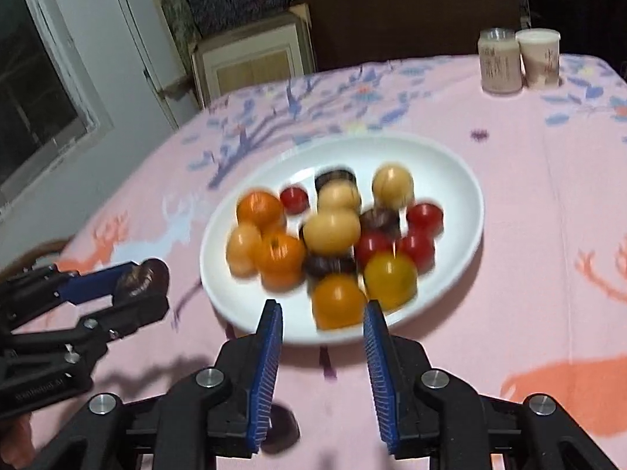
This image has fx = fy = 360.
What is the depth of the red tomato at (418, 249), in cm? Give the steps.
Real size: about 3.1 cm
Endpoints: (403, 236), (434, 262)
Size in pixels = sqrt((434 - 403)^2 + (262 - 236)^2) = 40 px
Depth = focal length * real size / size in pixels = 360 * 3.1 / 40 = 27.9 cm
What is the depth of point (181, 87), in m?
1.638
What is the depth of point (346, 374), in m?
0.233
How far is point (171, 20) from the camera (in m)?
1.496
